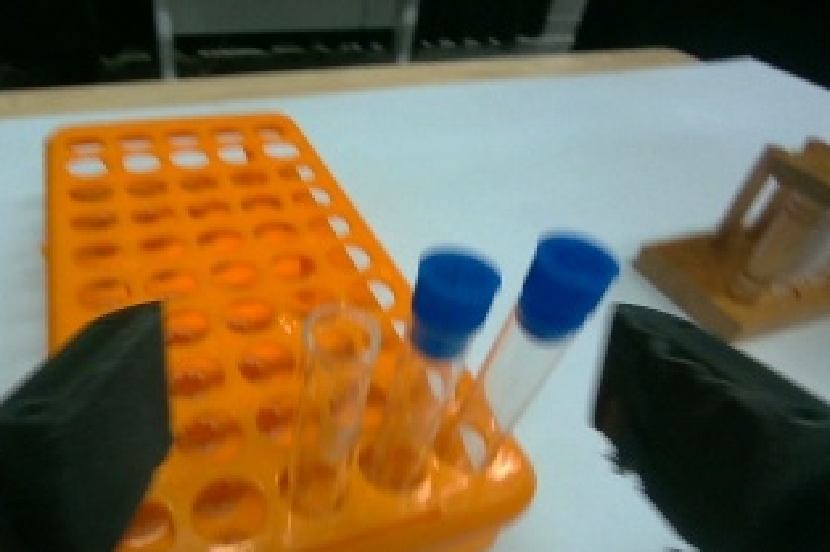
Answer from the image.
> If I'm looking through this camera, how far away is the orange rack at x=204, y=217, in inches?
9.3 inches.
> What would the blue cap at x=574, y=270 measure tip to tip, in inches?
0.8 inches.
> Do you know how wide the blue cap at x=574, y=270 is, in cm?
1.4 centimetres.
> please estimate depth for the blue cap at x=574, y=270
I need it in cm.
11.1 centimetres.
